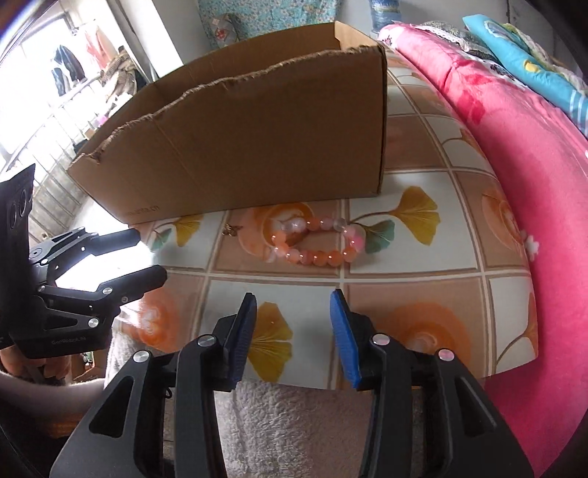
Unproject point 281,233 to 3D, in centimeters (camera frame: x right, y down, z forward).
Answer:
(-0.7, -0.7, 16.3)

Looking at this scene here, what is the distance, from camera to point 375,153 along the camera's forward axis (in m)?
0.130

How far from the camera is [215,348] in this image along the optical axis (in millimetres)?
74

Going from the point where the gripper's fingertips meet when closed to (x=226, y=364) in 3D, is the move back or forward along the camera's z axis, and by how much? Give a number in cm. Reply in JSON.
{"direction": "back", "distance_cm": 5.8}

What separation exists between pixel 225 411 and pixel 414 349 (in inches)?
6.18

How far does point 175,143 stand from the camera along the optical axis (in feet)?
0.419

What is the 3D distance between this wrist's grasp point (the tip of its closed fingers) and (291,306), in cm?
1.1

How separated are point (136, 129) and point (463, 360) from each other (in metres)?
0.254

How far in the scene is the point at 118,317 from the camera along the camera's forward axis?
6.61 inches

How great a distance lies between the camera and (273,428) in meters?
0.128

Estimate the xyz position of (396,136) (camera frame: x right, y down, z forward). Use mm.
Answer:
(108, -110, 195)

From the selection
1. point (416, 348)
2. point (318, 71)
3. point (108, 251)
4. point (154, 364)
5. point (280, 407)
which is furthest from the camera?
point (108, 251)

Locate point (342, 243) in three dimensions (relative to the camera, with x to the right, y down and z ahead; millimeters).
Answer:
(35, 0, 153)

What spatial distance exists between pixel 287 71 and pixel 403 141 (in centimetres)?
15.4

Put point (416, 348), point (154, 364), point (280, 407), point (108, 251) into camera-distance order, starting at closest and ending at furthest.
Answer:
point (154, 364)
point (416, 348)
point (280, 407)
point (108, 251)

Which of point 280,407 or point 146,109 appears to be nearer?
point 280,407

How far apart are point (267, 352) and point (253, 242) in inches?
3.26

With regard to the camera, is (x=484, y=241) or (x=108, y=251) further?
(x=108, y=251)

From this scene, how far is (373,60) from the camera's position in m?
0.077

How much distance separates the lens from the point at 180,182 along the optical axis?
164 mm

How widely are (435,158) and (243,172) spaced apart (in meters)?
0.171

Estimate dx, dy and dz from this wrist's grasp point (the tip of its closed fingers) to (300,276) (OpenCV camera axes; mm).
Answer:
(5, -14, 19)

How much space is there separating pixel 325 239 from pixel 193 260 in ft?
0.361

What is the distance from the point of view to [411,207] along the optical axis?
0.153 meters

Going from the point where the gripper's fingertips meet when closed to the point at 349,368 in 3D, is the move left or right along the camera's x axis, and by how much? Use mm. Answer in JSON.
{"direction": "right", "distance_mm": 21}

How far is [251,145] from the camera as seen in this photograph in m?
0.132

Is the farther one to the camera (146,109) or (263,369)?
(146,109)
